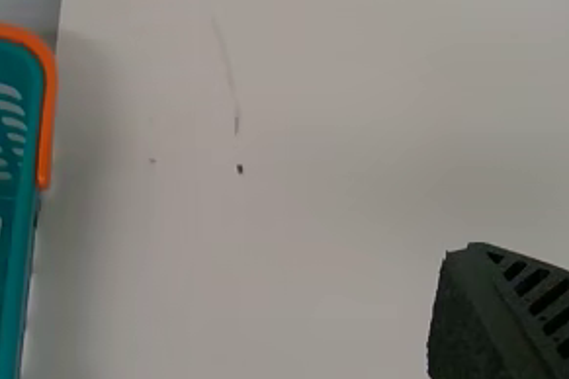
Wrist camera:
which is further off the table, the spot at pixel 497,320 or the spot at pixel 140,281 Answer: the spot at pixel 497,320
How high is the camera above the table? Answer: approximately 43.8 centimeters
